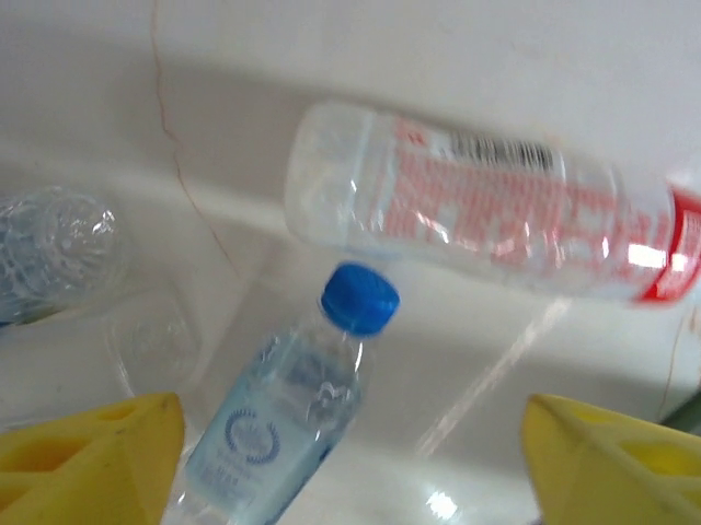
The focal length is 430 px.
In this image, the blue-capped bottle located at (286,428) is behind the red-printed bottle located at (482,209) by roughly 4.5 centimeters.
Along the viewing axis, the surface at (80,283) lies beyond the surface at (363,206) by 7.9 centimeters.
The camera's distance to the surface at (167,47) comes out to 20.8 centimeters.
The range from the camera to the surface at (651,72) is 16.4 centimeters.
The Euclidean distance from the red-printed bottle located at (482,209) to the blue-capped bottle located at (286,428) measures 12.2 centimeters.
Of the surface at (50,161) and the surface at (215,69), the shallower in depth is the surface at (215,69).
